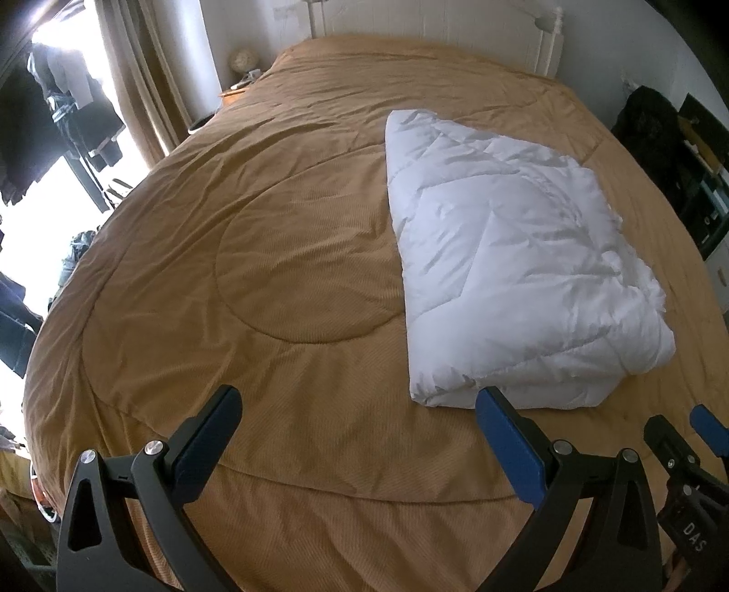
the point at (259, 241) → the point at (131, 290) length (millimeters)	207
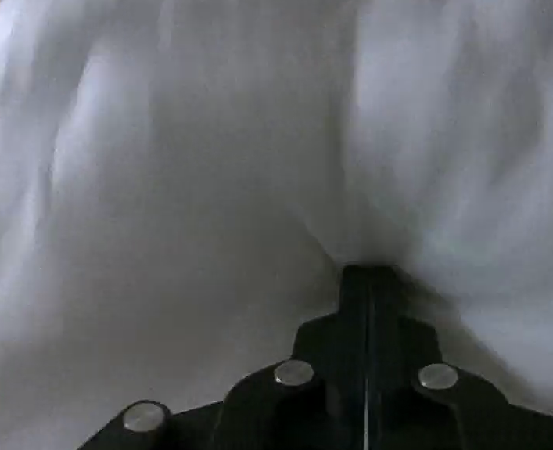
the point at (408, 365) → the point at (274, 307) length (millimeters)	44
